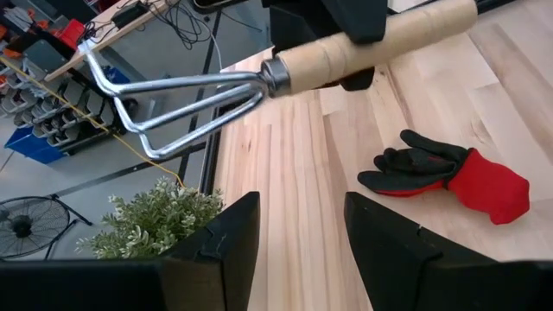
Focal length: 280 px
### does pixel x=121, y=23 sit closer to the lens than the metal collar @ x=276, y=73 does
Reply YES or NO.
NO

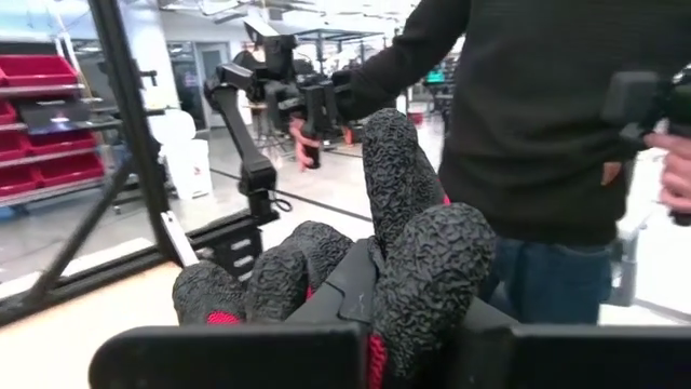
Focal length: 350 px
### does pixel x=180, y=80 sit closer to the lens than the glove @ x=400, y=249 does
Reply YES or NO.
NO

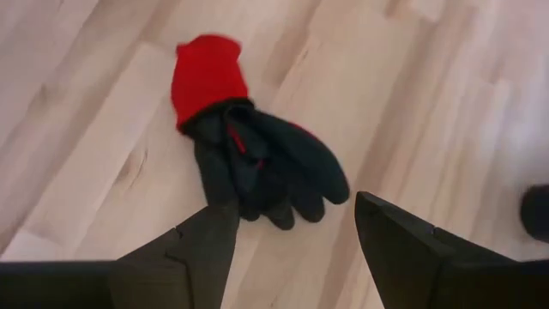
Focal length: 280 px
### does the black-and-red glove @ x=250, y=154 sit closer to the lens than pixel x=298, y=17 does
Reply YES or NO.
YES

